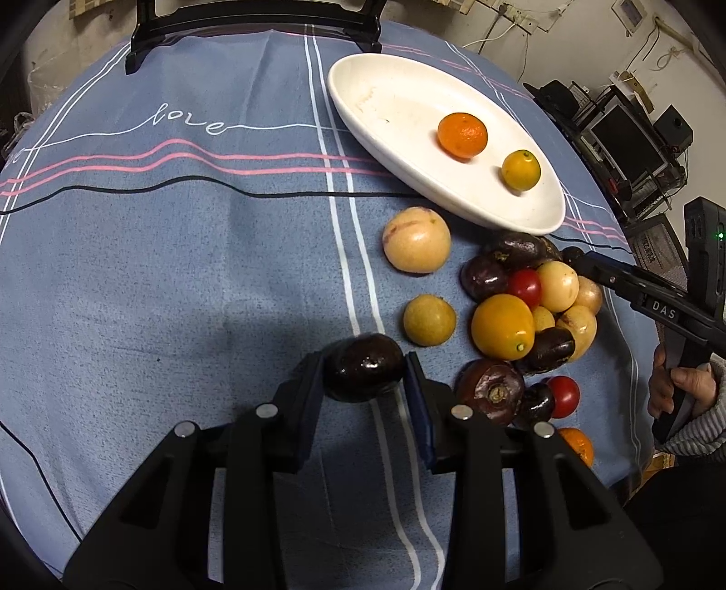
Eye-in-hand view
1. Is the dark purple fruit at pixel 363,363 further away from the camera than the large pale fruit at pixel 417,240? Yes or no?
no
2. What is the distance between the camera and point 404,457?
Point 404,457 sits about 11.7 centimetres away.
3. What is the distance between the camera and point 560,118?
About 79.2 centimetres from the camera.
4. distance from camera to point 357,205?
Around 17.4 centimetres.
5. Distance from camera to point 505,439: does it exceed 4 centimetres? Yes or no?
yes
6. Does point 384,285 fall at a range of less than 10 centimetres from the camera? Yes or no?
no
